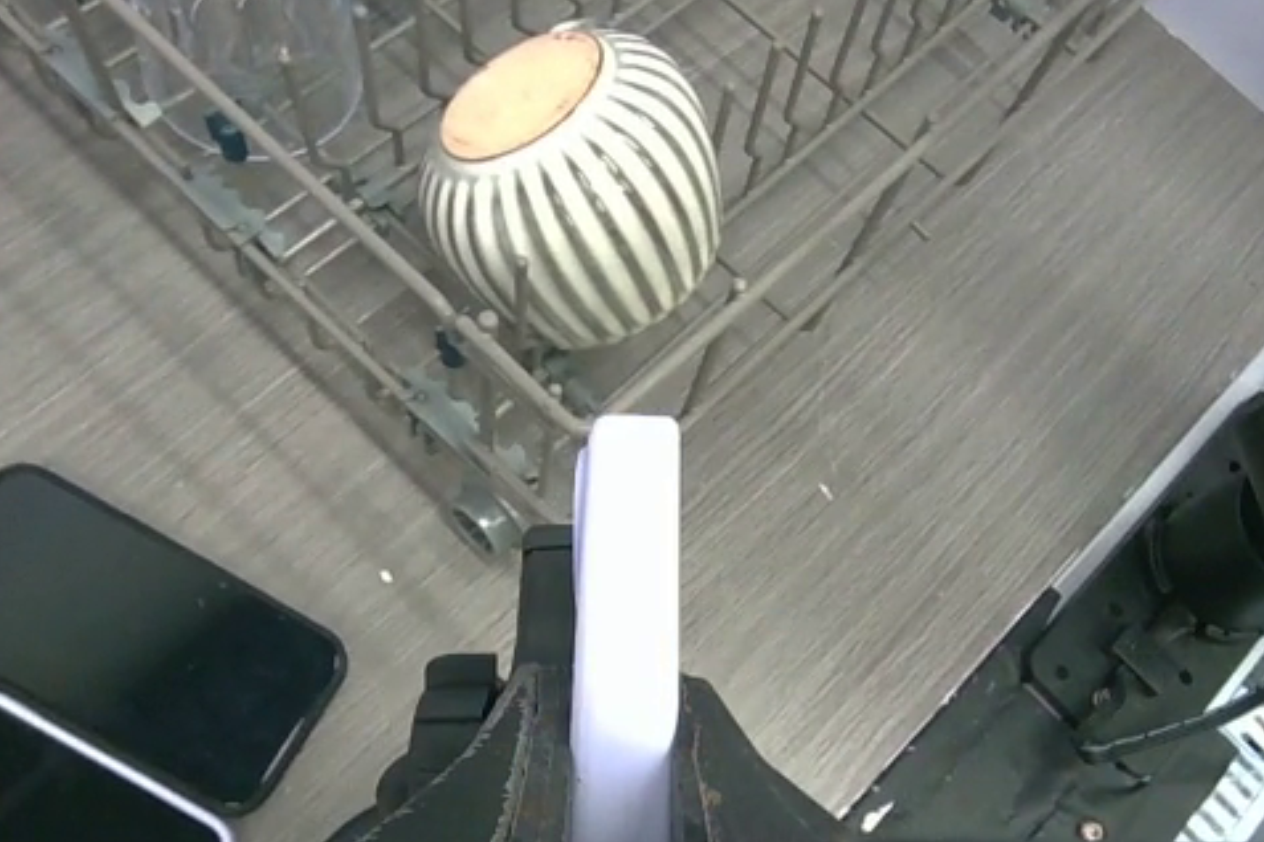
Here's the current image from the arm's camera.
If the striped mug at (571, 162)'s image x-coordinate (increasing rightward) were mistakenly reported using the phone at (46, 591)'s, would the value be too small or too large? Return JSON. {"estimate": "too small"}
If a horizontal line swept up the image from its bottom edge, which would it touch first, the striped mug at (571, 162) or the phone at (46, 591)? Return JSON. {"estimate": "the phone"}
Which direction, right or left in the image, do you nudge the striped mug at (571, 162) to move it nearer the phone at (46, 591)? Return JSON. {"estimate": "left"}
